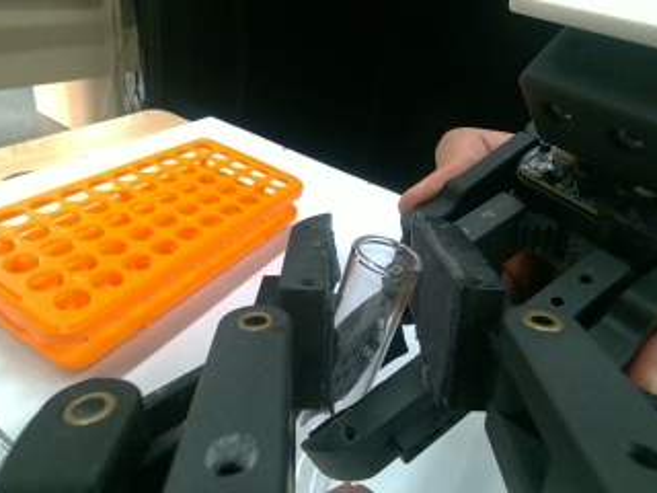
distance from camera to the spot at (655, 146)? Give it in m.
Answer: Looks like 0.109 metres.
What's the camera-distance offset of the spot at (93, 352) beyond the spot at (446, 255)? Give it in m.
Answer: About 0.166 metres further away.
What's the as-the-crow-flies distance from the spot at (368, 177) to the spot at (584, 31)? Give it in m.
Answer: Around 1.106 metres, point to point.
